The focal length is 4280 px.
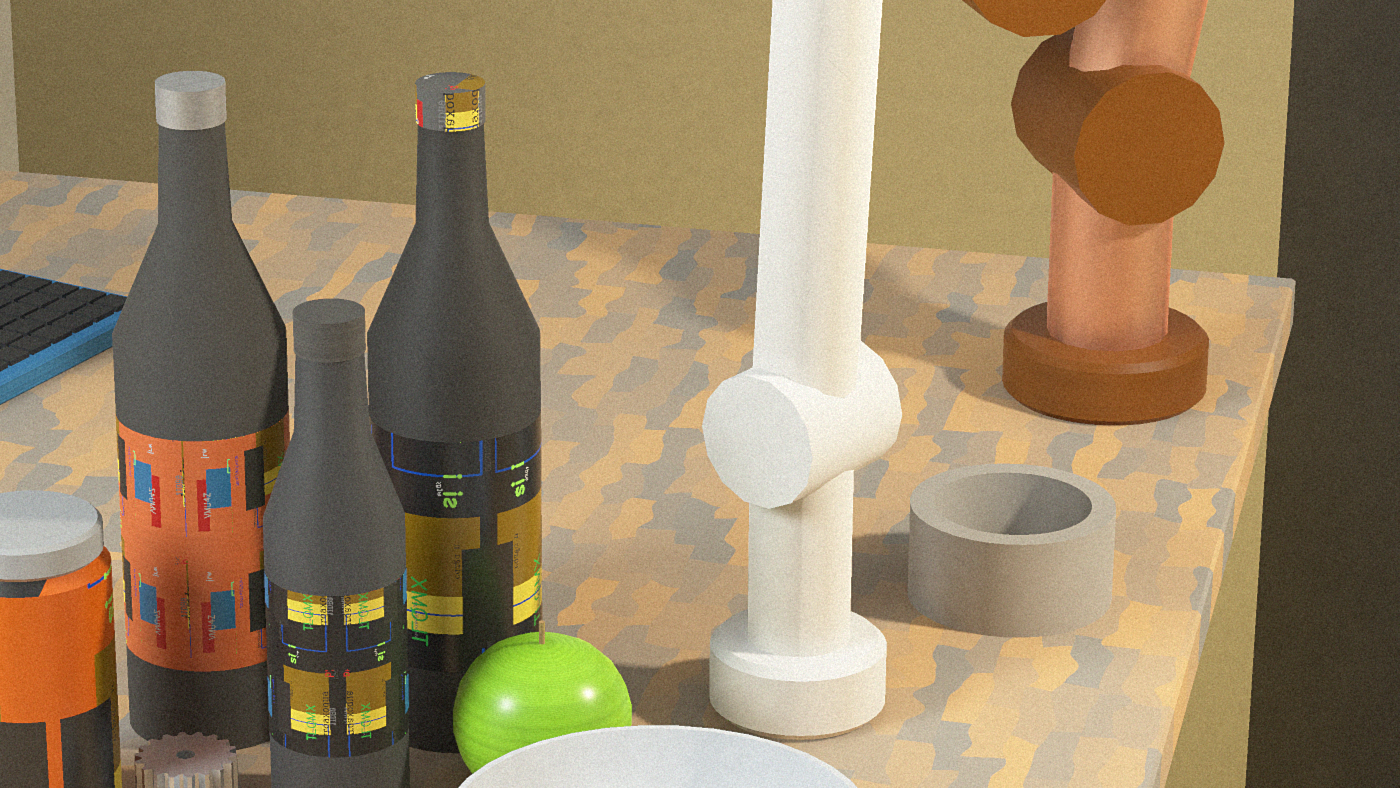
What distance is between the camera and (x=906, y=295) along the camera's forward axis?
245.5 centimetres

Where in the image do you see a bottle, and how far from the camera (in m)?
(197, 441), 1.850 m

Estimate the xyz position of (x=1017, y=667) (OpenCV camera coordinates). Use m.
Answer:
(0.148, 0.128, 1.995)

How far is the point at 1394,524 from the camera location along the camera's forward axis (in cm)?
326.6

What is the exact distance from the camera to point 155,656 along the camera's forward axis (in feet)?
6.22

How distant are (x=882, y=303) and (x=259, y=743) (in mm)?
644

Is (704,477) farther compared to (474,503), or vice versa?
(704,477)

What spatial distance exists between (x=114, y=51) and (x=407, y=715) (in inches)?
157.39

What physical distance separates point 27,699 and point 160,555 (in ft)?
0.38

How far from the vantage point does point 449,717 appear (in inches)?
74.82

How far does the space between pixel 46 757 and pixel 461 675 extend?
0.20 m

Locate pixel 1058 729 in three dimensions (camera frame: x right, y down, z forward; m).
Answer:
(0.162, 0.152, 1.934)

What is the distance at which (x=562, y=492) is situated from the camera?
2183 mm

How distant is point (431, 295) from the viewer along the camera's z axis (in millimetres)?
1840

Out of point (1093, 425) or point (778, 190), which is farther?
point (1093, 425)

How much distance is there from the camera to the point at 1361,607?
3297 millimetres

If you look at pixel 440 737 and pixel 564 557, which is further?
pixel 564 557

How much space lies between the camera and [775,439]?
1872 mm
